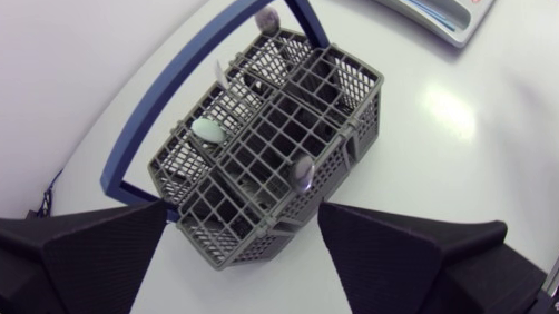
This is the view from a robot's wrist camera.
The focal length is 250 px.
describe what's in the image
A grey plastic cutlery basket with a blue handle sits on a white surface with a few utensils in it, seen between two dark gripper fingers.
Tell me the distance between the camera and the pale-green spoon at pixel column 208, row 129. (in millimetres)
213
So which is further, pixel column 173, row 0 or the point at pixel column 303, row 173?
pixel column 173, row 0
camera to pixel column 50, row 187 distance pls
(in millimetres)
555
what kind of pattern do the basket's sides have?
An open grid or mesh
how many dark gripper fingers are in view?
Two
